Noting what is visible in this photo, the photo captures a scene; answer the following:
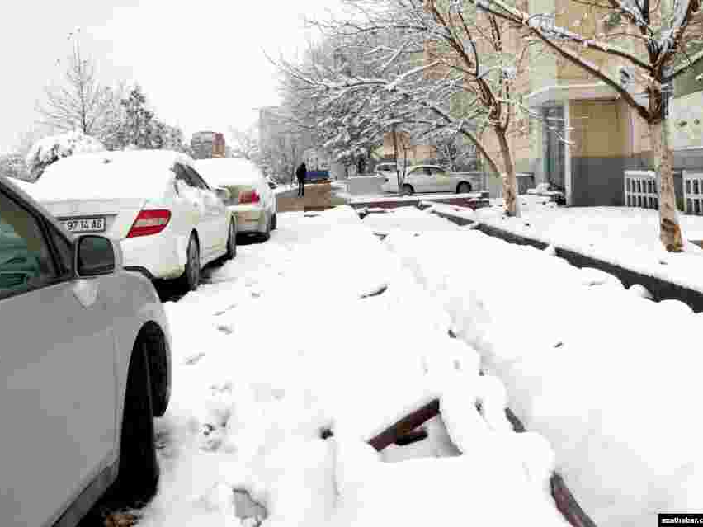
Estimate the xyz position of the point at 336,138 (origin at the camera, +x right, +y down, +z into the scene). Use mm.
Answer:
(-1096, -8960, 54459)

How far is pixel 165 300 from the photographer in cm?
838

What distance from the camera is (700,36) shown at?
45.8ft

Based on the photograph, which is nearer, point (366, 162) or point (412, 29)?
point (412, 29)

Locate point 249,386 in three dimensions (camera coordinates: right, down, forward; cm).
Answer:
(-65, 78, 481)

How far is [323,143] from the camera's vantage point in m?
57.6

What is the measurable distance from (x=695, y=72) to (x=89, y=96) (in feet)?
128

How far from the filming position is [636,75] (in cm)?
1014

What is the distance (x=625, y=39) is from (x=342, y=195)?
71.1 ft

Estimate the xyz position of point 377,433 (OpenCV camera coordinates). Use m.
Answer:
(0.12, 0.82, 3.66)

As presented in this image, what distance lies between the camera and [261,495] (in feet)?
10.7

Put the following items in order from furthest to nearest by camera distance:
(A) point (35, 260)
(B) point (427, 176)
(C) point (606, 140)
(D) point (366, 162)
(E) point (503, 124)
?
1. (D) point (366, 162)
2. (B) point (427, 176)
3. (C) point (606, 140)
4. (E) point (503, 124)
5. (A) point (35, 260)

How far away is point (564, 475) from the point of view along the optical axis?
3.44 meters

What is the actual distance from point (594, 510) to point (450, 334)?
2930 mm

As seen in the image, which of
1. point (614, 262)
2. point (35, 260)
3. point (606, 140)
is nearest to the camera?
point (35, 260)

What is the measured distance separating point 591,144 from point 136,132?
49668 millimetres

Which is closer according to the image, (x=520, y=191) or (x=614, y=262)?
(x=614, y=262)

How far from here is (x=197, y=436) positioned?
157 inches

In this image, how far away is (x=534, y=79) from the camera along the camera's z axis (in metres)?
22.6

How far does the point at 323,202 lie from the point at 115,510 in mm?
30880

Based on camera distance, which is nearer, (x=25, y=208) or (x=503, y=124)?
(x=25, y=208)

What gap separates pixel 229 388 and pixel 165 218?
3.46 meters

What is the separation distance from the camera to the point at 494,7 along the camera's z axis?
9.54m
